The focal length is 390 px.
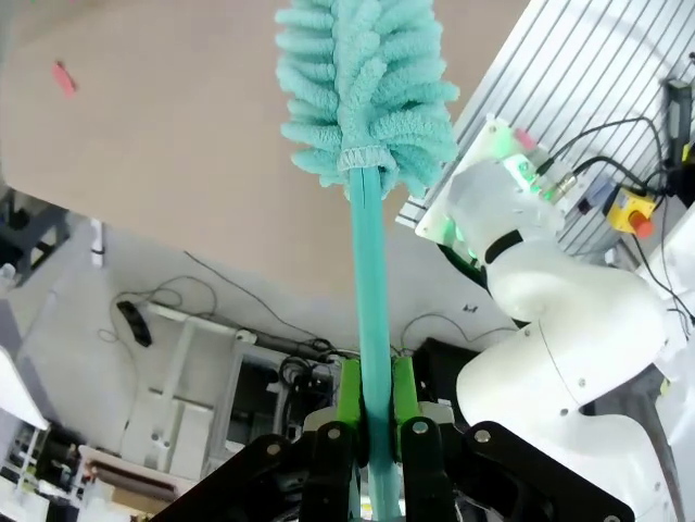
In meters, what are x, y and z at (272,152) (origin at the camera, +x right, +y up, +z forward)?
(-0.095, 0.135, 0.440)

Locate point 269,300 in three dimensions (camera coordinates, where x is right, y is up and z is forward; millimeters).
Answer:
(-403, -155, 1863)

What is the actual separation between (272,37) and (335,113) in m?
0.308

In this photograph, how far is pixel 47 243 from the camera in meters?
1.506

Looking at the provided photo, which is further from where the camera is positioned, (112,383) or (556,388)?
(112,383)

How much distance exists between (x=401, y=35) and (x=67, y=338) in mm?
2870

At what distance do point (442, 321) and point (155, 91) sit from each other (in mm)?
1772

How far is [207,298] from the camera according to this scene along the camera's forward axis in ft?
6.088

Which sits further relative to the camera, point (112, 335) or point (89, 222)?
point (112, 335)

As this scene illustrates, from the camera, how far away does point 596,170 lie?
1.943 ft

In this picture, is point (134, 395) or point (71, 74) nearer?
point (71, 74)

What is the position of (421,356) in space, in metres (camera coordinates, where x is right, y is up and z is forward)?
(0.358, -0.460, 2.017)

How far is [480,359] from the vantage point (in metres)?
0.408

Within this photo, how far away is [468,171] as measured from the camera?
595mm

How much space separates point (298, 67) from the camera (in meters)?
0.120

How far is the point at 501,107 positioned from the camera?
0.534 meters

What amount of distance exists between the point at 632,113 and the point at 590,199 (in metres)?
0.182

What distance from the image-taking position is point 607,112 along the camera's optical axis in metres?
0.523

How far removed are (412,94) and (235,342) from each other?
1977 millimetres

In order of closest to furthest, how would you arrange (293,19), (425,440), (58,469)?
(425,440)
(293,19)
(58,469)

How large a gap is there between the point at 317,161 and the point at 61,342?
292.8cm

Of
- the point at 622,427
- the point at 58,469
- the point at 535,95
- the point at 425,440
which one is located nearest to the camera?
the point at 425,440

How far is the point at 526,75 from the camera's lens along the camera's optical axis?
1.640ft
